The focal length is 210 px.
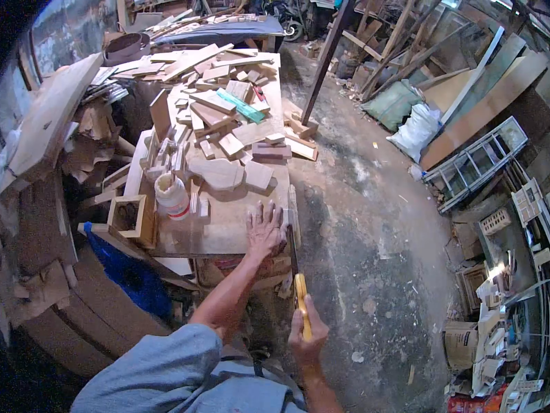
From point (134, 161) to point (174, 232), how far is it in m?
0.24

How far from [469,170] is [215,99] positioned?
7.623ft

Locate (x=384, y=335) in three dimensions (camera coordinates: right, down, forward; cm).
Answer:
(82.0, 99.5, 124.3)

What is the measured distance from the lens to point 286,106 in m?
1.92

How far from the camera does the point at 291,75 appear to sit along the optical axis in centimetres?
233.8

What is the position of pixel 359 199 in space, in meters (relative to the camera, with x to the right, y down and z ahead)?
(0.744, -0.068, 1.777)

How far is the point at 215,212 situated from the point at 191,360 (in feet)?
1.41

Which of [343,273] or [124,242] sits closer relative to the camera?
[124,242]

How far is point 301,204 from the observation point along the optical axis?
170.2 cm

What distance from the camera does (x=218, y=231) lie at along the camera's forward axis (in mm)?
553

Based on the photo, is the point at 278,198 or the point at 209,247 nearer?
the point at 209,247

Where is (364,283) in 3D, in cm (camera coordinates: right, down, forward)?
(67.1, 58.3, 142.9)

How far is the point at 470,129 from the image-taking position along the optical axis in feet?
4.63

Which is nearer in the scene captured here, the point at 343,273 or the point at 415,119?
the point at 343,273

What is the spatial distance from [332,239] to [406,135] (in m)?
1.48

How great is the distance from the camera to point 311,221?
5.370 ft

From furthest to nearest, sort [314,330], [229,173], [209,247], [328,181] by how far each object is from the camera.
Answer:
1. [328,181]
2. [229,173]
3. [209,247]
4. [314,330]

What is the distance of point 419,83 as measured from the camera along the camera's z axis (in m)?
1.85

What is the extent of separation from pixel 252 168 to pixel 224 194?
4.36 inches

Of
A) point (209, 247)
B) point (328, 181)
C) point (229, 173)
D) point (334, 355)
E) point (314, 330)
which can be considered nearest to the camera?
point (314, 330)

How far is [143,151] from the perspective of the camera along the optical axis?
52.4 centimetres

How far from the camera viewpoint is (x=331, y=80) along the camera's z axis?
260.1 cm

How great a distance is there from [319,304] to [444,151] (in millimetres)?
2098
